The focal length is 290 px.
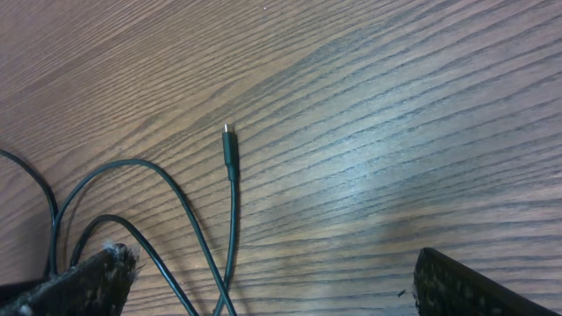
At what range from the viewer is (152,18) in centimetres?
25.4

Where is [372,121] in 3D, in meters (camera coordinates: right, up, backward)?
(0.059, 0.022, -0.178)

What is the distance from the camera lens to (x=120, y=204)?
241 mm

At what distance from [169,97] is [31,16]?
0.766 ft

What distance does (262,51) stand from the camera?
21.1 cm

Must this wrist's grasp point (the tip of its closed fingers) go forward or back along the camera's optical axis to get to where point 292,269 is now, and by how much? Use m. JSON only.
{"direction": "forward", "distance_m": 0.090}

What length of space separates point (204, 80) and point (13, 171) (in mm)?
244

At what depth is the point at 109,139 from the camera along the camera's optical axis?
255mm

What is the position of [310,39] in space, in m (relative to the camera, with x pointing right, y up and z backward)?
(0.022, 0.082, -0.199)

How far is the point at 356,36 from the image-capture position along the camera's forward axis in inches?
7.40

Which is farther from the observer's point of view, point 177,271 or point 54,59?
point 54,59

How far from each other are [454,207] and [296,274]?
10.2cm

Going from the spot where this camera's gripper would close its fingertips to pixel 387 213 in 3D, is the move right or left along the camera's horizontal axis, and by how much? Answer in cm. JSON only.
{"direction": "right", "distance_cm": 6.5}

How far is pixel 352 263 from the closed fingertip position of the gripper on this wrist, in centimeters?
9.5

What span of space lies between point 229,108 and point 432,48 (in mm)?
140

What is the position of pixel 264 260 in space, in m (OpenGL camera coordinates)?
(-0.009, -0.070, -0.192)

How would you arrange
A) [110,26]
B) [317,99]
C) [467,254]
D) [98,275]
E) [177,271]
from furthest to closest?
[110,26] > [177,271] > [317,99] > [467,254] > [98,275]

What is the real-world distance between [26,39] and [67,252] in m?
0.245

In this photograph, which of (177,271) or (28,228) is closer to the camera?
(177,271)

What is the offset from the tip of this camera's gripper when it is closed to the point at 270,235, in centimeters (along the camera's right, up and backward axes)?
(-0.5, -1.9, -9.8)

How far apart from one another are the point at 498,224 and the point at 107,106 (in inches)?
12.07

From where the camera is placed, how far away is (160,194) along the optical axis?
0.748 feet

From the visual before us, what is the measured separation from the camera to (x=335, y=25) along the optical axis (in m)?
0.194

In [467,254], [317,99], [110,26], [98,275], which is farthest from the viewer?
[110,26]

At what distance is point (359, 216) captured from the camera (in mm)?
174

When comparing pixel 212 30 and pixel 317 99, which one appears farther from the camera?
pixel 212 30

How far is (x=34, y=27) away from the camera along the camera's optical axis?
1.033 feet
